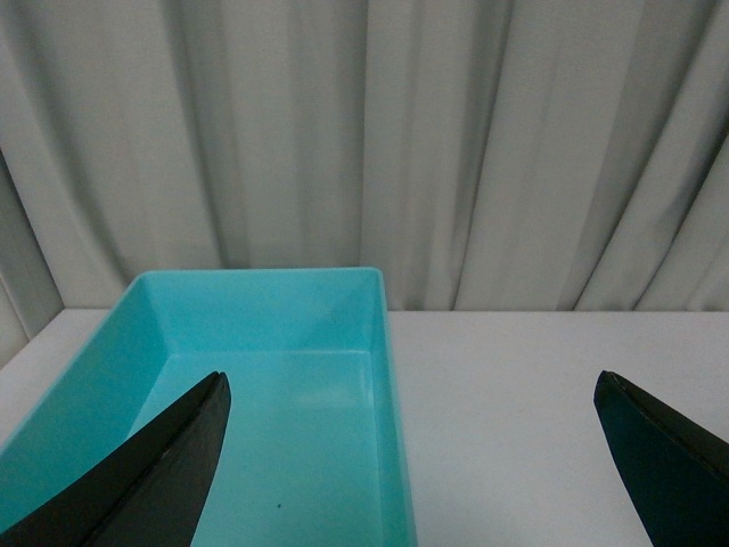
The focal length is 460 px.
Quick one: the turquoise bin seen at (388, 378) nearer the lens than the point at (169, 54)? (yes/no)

Yes

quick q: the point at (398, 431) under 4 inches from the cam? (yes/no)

No

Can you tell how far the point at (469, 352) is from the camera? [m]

Roughly 0.506 metres.

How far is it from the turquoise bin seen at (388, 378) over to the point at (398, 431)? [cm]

I get 5.7 centimetres.

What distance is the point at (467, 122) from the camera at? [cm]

Approximately 44.4 centimetres.

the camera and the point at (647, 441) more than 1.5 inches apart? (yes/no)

Yes

